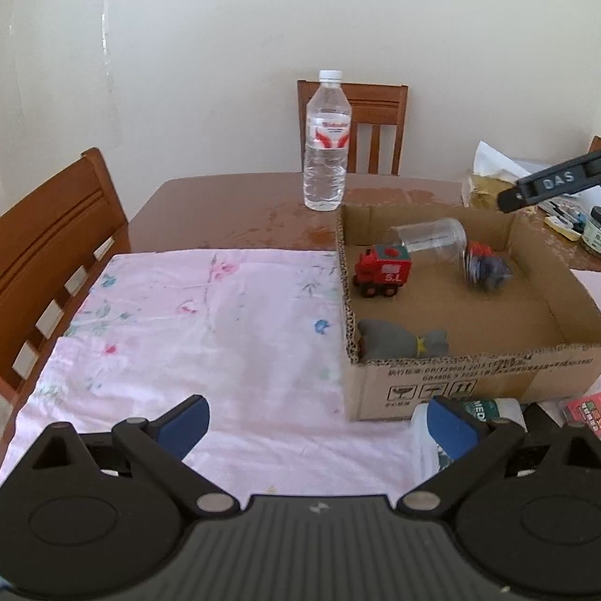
breadth of the red toy train located at <383, 268>	5 cm.
the red toy train located at <383, 268> z distance from camera	33 cm.
the cardboard box located at <535, 340> z-depth	31 cm.
